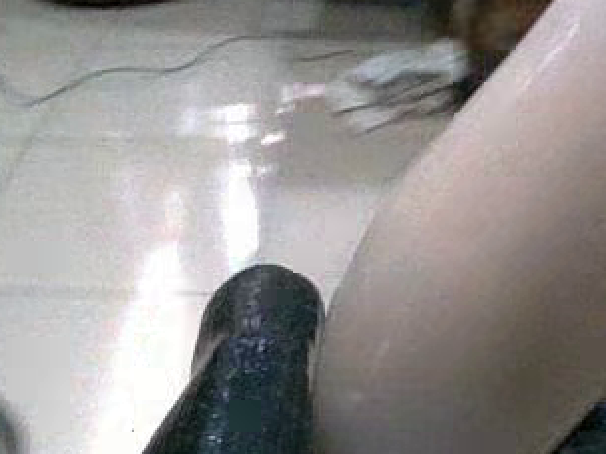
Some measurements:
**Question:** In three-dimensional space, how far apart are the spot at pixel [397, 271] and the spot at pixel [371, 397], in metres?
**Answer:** 0.010 m

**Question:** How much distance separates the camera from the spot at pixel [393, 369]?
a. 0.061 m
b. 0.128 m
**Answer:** a

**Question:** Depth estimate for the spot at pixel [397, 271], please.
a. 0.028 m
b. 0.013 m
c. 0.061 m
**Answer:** c

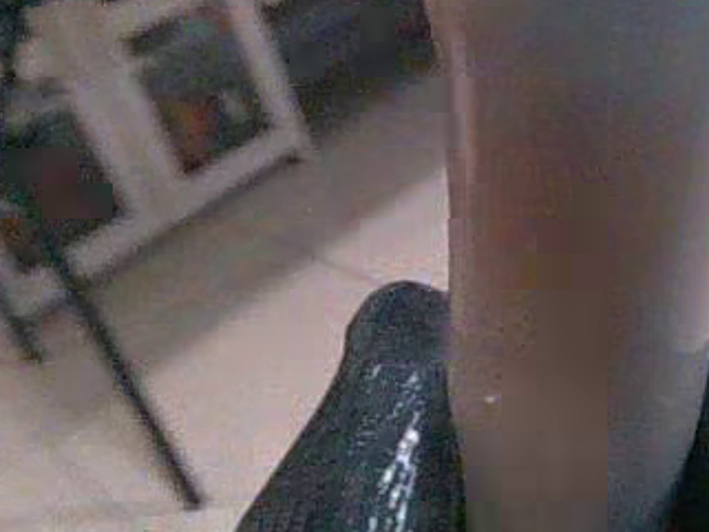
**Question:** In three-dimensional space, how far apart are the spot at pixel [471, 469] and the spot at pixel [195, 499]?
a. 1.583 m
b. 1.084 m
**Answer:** b

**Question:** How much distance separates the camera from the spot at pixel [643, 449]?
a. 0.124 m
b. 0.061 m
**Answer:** b

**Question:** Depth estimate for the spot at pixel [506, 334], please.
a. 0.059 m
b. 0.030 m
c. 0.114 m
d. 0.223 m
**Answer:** a

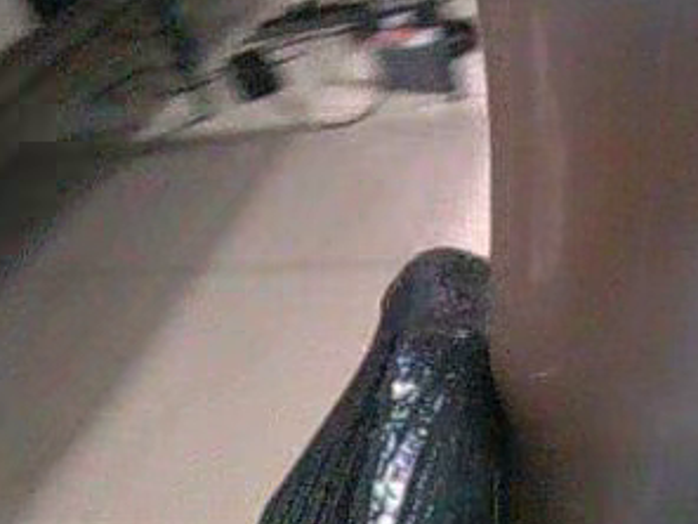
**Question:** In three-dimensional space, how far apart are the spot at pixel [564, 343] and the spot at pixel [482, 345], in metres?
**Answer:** 0.010 m

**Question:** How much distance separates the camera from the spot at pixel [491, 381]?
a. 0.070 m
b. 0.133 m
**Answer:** a

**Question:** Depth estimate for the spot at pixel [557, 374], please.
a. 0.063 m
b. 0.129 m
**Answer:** a

